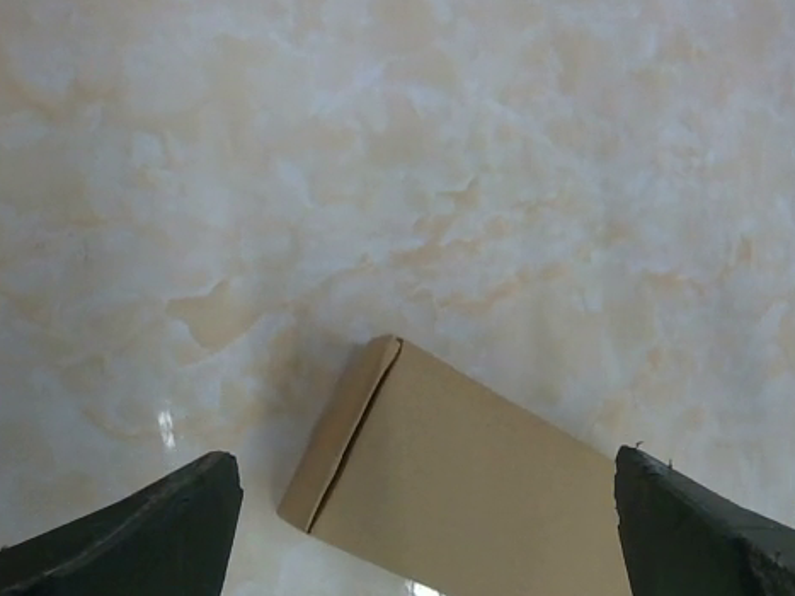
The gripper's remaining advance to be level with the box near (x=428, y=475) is 0.07 m.
